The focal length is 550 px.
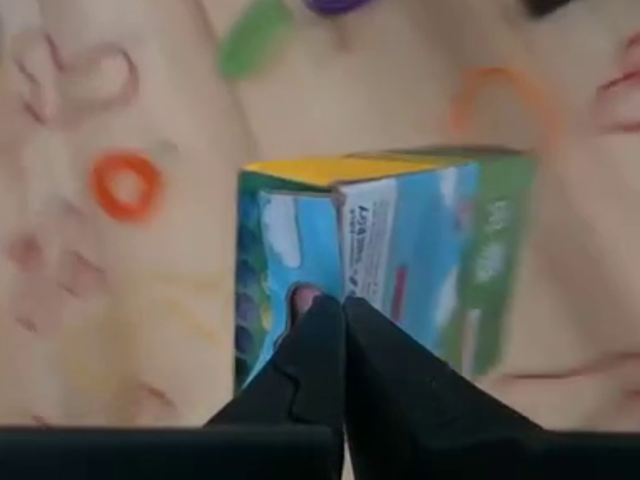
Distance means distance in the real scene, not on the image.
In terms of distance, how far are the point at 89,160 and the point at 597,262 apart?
1.077ft

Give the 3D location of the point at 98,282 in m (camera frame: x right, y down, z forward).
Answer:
(-0.148, 0.029, 0.358)

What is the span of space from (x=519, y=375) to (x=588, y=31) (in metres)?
0.178

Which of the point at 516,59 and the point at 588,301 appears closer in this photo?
the point at 588,301

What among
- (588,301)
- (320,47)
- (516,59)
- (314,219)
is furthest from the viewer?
(320,47)

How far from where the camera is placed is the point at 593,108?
0.273 metres

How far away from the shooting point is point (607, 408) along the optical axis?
24.5cm

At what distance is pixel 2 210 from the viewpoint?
405mm

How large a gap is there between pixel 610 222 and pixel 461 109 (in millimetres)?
94

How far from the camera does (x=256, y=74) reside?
349 millimetres

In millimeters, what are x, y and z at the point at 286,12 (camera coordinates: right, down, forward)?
(-22, -149, 351)

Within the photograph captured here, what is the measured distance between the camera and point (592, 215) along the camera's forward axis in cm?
26.3

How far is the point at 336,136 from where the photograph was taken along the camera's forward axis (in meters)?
0.319

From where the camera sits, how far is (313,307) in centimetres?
9.8

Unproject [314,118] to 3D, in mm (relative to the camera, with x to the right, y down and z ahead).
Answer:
(-3, -73, 327)

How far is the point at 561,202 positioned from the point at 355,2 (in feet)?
0.560

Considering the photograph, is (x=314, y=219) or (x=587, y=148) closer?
(x=314, y=219)

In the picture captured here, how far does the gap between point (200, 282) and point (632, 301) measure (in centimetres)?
22.8

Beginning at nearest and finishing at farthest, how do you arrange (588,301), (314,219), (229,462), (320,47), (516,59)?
(229,462) < (314,219) < (588,301) < (516,59) < (320,47)

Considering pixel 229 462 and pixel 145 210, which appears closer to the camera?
pixel 229 462

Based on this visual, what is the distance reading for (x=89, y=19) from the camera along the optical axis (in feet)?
1.368

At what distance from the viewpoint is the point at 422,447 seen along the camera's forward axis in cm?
5.8

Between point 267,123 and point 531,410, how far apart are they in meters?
0.216
